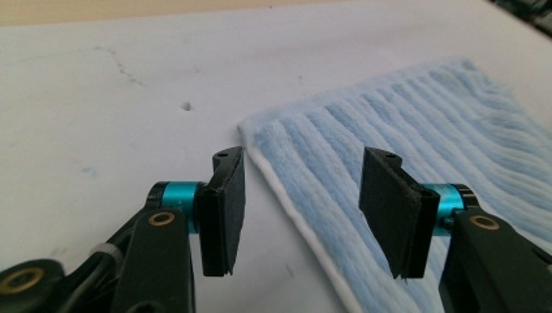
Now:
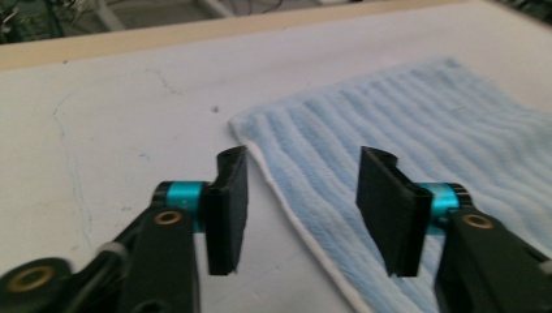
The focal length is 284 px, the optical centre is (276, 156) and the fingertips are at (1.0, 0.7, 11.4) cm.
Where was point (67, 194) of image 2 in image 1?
out of view
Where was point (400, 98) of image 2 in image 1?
[424, 104]
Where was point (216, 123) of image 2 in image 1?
[191, 124]
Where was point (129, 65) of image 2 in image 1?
[73, 40]
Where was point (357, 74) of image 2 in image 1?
[370, 74]
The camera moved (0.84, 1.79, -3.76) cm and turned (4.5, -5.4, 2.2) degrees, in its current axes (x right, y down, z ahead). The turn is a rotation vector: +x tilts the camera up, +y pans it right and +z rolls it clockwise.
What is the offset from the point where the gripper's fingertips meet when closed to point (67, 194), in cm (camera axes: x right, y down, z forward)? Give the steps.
In image 1: out of view, so can't triangulate
Estimated depth ≈ 14.4 cm
Right of the camera = (x - centre x) · depth / focal length = (67 - 276) · 14.4 / 284 = -10.6 cm
Down from the camera = (y - centre y) · depth / focal length = (194 - 156) · 14.4 / 284 = 1.9 cm
From the fingertips = (right, down, depth) - fingertips = (-10.6, 1.9, 14.4) - (1.0, 0.7, 11.4) = (-11.6, 1.2, 3.0) cm
Between the fingers? no
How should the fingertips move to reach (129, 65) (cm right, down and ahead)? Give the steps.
In image 1: (73, 40)
Lens distortion: small
Corrected for the turn = (73, 40) rotated by (-4.5, 5.4, -2.2) degrees = (112, 78)
Disparity in x = 112 - 129 = -17 px
Pixels from centre = 112 - 276 = -164 px
Depth = (focal length · move right - pixels from centre · move ahead) / disparity = (284 · 0.84 - (-164) · (-3.76)) / (-17) = (238.56 - 616.64) / (-17) = -378.08 / (-17) = 22.2 cm
Right of the camera = (x - centre x) · depth / focal length = (129 - 276) · 22.2 / 284 = -11.5 cm
Down from the camera = (y - centre y) · depth / focal length = (65 - 156) · 22.2 / 284 = -7.1 cm
From the fingertips = (right, down, depth) - fingertips = (-11.5, -7.1, 22.2) - (1.0, 0.7, 11.4) = (-12.5, -7.8, 10.8) cm
Between the fingers? no
